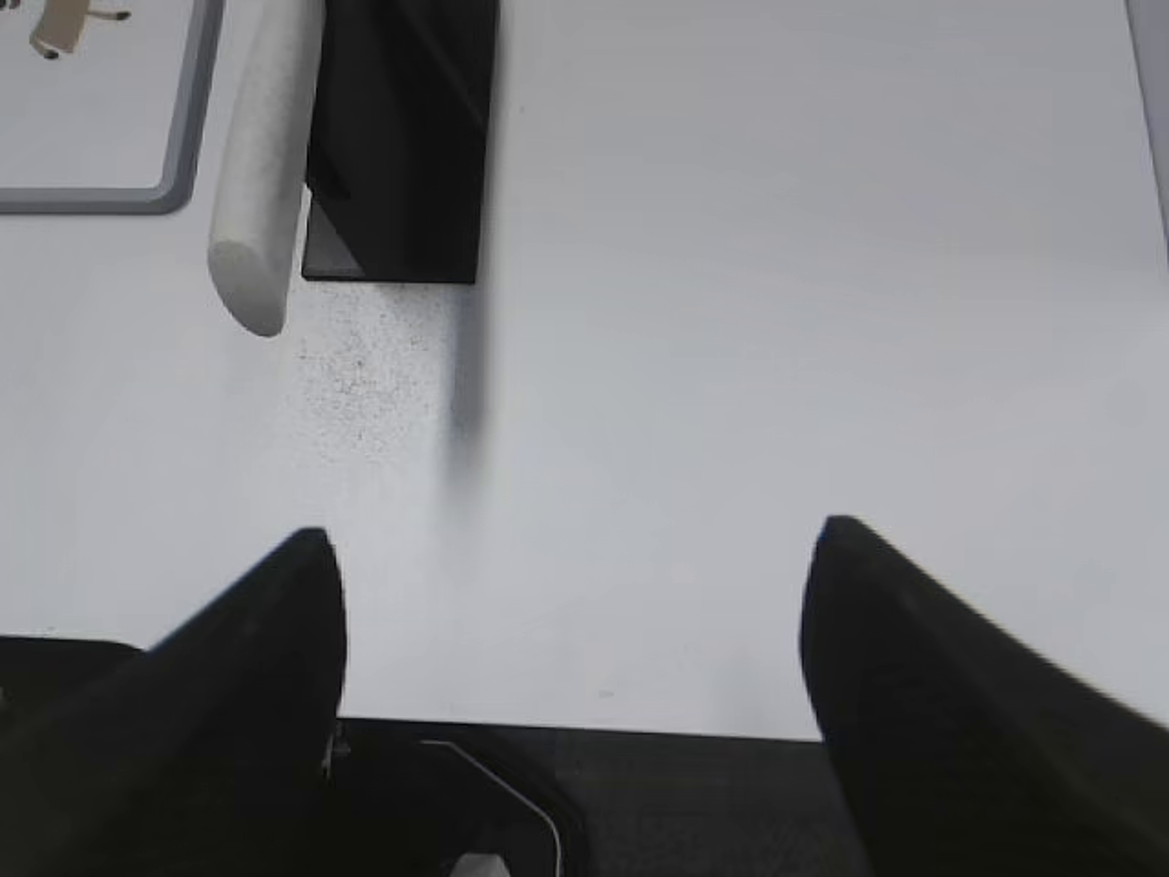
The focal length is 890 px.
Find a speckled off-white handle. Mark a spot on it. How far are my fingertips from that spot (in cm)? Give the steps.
Where the fingertips would meet: pixel (579, 592), depth ≈ 12.1 cm
Speckled off-white handle: pixel (262, 178), depth ≈ 24.9 cm
Forward = object depth - fingertip depth = 24.9 - 12.1 = 12.8 cm
Right of the fingertips ≈ -8.9 cm
Down from the fingertips ≈ -8.8 cm
Distance = √(forward² + right² + down²) = √(12.8² + (-8.9)² + (-8.8)²) = 17.9 cm
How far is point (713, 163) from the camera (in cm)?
41.0
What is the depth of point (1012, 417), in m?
0.370
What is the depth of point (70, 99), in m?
0.428
